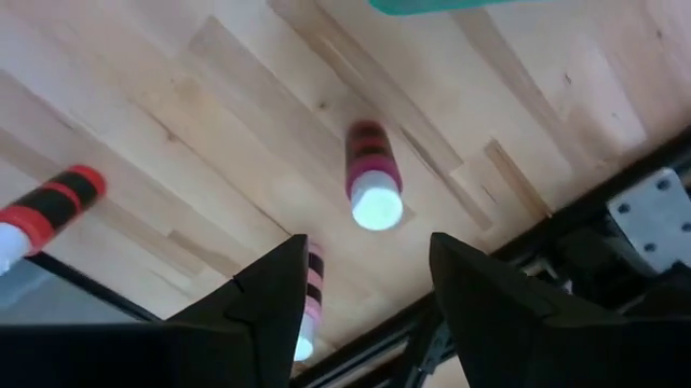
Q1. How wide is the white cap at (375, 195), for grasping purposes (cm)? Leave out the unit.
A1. 2.7

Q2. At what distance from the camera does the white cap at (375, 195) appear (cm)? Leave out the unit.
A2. 18.2

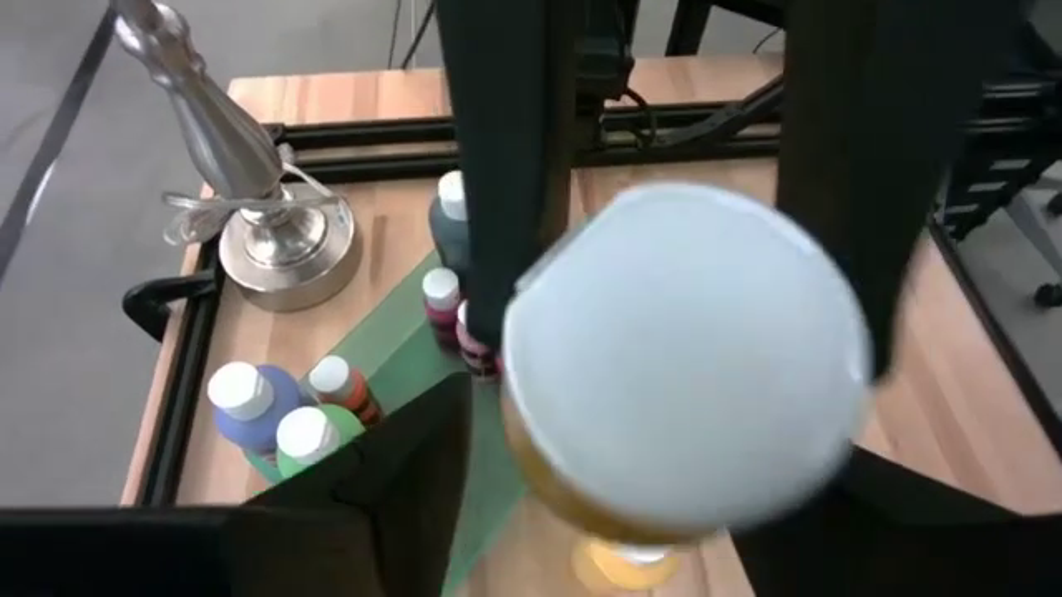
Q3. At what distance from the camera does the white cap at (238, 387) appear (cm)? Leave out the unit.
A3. 29.2

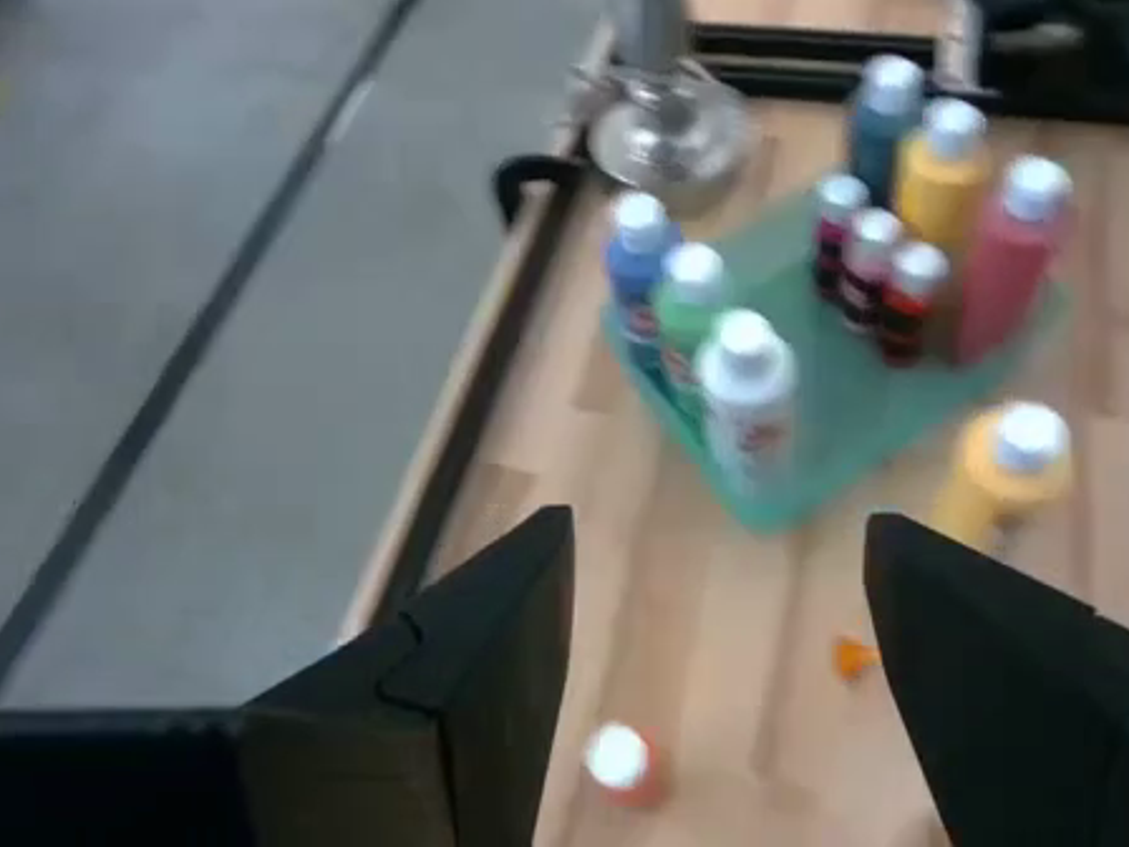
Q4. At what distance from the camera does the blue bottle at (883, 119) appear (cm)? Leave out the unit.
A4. 50.3

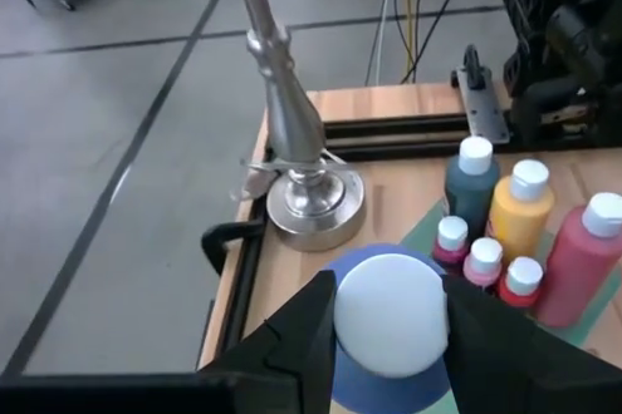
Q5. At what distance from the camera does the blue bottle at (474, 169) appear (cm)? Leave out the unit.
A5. 35.7

